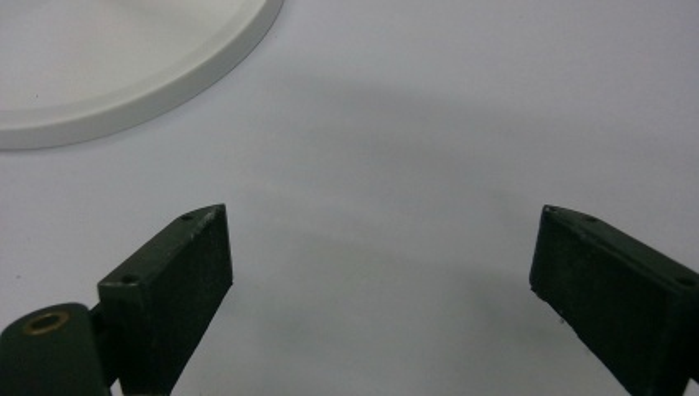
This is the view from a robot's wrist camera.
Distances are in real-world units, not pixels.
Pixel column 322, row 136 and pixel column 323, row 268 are 0.052 m apart.
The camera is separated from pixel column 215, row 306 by 0.083 m.
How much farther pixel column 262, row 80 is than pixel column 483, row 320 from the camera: 0.046 m.
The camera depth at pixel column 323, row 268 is 0.115 m.
